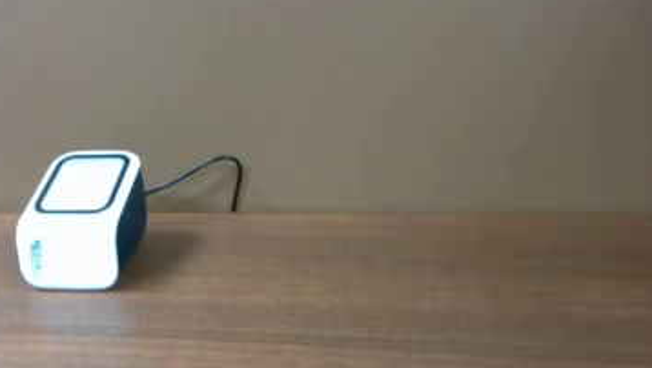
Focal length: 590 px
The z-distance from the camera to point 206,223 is 0.608 metres.
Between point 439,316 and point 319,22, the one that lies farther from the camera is point 319,22.
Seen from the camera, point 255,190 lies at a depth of 0.632 metres.
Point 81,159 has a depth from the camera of 0.547 metres.
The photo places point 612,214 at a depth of 0.613 metres.
